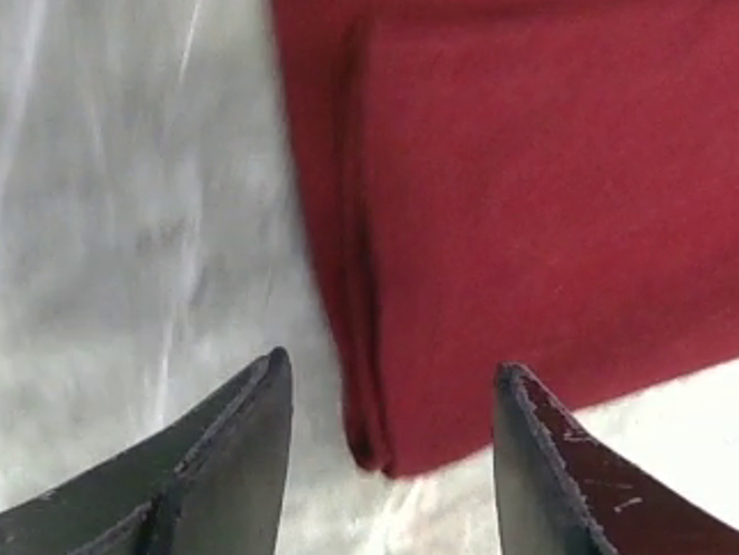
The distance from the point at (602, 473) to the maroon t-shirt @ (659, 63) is 12.4 cm.
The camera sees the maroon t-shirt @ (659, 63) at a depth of 19.1 cm.
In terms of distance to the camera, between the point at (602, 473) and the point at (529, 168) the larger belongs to the point at (529, 168).
